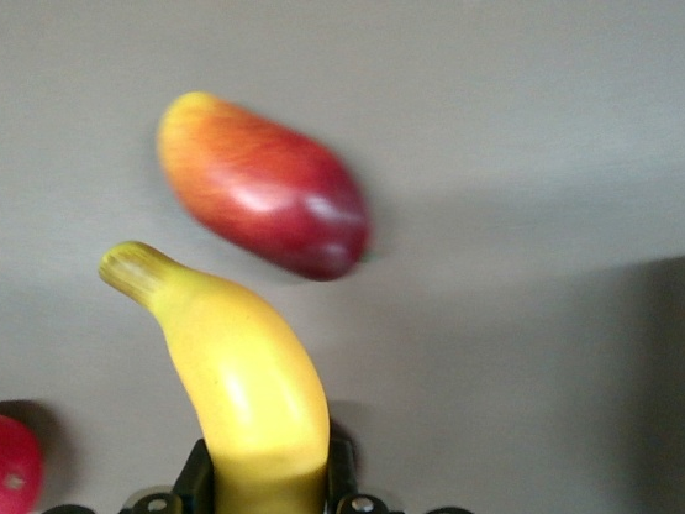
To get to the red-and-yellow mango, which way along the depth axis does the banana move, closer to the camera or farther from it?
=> farther
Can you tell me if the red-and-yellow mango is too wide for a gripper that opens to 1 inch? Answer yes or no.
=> Yes.
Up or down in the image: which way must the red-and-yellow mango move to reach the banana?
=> down
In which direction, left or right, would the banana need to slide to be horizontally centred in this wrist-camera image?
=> right
